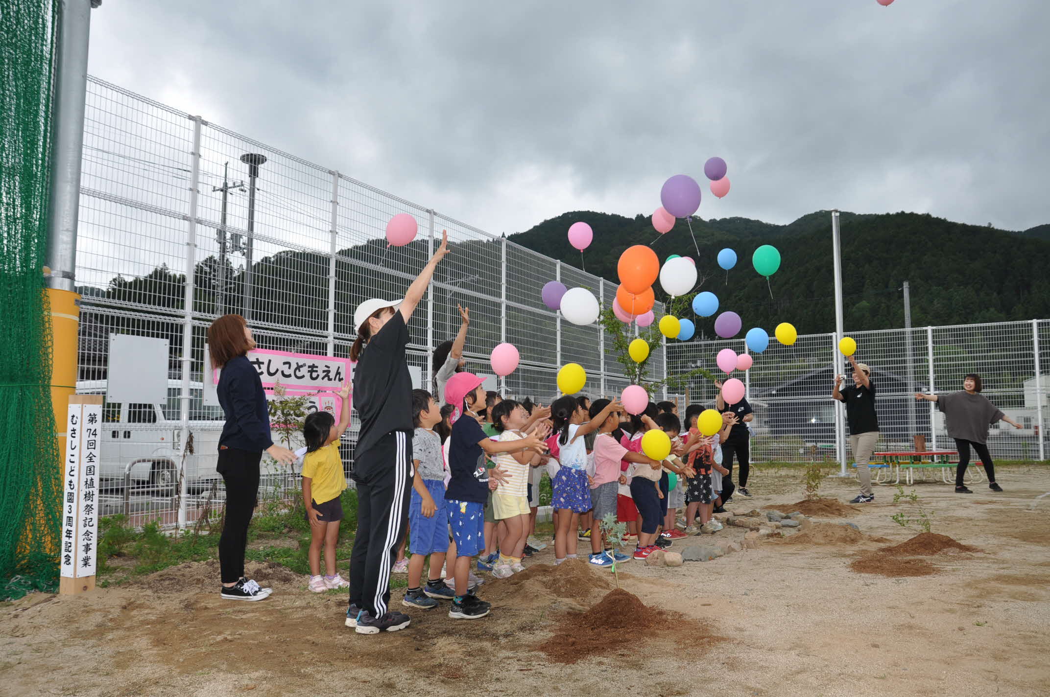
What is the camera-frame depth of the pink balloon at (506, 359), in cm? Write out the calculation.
Opposite edges: (505, 342), (505, 376)
Physical span parallel to the image plane ≈ 31.7 cm
Apparent span = 376 - 342 = 34 px
Focal length ≈ 700 px
Distance = focal length * physical span / apparent span = 700 * 31.7 / 34 = 652.6 cm
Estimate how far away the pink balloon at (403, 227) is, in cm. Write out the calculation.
Opposite edges: (401, 213), (401, 246)
Physical span parallel to the image plane ≈ 30.7 cm
Apparent span = 246 - 213 = 33 px
Distance = focal length * physical span / apparent span = 700 * 30.7 / 33 = 651.2 cm
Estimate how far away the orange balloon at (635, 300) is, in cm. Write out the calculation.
Opposite edges: (616, 298), (654, 298)
Physical span parallel to the image plane ≈ 37.9 cm
Apparent span = 654 - 616 = 38 px
Distance = focal length * physical span / apparent span = 700 * 37.9 / 38 = 698.2 cm
